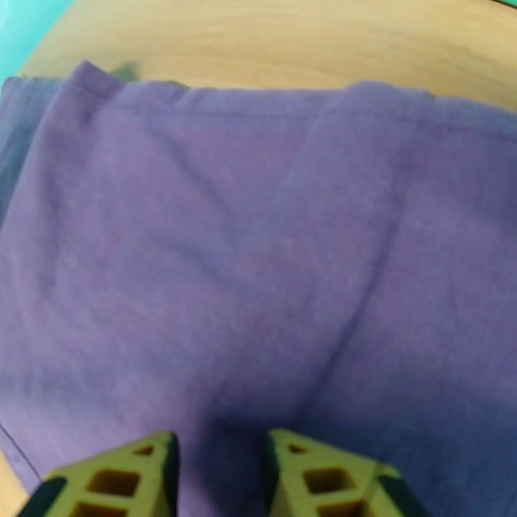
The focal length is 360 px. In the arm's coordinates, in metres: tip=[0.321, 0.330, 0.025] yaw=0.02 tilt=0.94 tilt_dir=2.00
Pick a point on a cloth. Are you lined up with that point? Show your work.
Cloth: at (255, 255)
Going straight down, the gripper lands at: (242, 442)
Gap right in the image: about 0.008 m
Gap up in the image: about 0.056 m
Image right, in the arm's axes = (cos(yaw), sin(yaw)) = (cos(0.02), sin(0.02)) = (1.000, 0.020)
Image up, in the arm's axes = (-sin(yaw), cos(yaw)) = (-0.020, 1.000)
Move = gap right * image right + gap up * image up = 0.008 * (1.000, 0.020) + 0.056 * (-0.020, 1.000) = (0.007, 0.056) m
New position = tip + move = (0.321, 0.330) + (0.007, 0.056) = (0.328, 0.386) m
Distance to move = sqrt(0.007^2 + 0.056^2) = 0.056 m
Lined up (within 0.02 m)? 0.056 >= 0.02, so no
